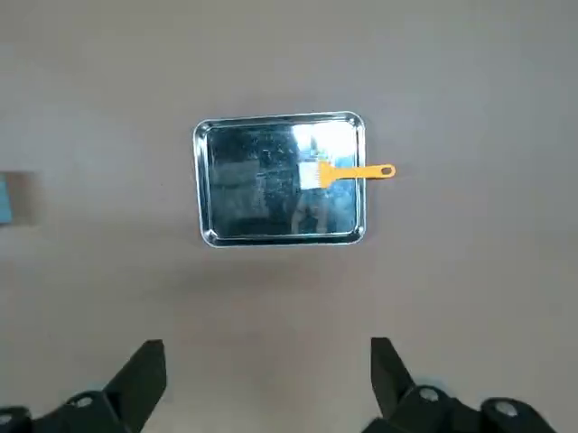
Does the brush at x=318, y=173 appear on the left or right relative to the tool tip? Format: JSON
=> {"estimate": "right"}
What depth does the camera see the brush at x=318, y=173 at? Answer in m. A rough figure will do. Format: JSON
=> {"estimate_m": 0.56}
